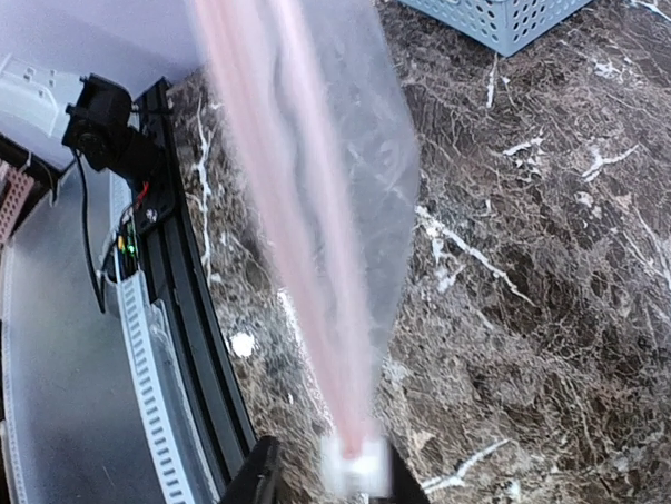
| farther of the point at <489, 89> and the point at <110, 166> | the point at <110, 166> |
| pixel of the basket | <502, 16> |
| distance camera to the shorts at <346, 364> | not in frame |
